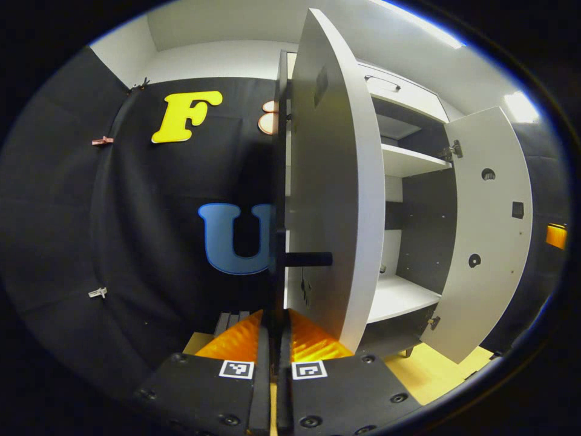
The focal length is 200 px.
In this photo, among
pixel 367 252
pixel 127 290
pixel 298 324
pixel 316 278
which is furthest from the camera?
pixel 127 290

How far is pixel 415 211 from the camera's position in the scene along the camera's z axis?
60.0 cm

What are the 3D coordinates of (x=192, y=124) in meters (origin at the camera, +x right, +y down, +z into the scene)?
(-0.377, -0.424, 0.610)

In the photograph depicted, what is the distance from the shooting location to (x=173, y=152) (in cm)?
59.2

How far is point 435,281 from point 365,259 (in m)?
0.602

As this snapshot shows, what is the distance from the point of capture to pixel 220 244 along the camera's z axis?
64.4cm

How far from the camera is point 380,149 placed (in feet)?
0.274

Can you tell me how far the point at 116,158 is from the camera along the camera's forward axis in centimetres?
48.7

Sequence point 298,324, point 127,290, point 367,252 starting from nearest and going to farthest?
point 367,252, point 298,324, point 127,290

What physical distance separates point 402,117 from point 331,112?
1.652ft

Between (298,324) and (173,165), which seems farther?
(173,165)

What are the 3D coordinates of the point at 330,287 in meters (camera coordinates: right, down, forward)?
(0.026, 0.051, 0.117)

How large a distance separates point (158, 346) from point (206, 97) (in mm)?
1314

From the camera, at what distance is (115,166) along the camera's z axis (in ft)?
1.610

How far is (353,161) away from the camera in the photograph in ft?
0.293

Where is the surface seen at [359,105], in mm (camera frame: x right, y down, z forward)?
(39, -70, 84)

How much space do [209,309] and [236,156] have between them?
2.194 ft

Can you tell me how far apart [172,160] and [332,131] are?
0.688 metres

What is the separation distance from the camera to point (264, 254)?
67.8 cm

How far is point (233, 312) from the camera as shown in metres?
0.649

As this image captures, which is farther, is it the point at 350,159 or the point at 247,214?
the point at 247,214

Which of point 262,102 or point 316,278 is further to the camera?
point 262,102

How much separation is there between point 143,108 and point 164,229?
2.102 feet
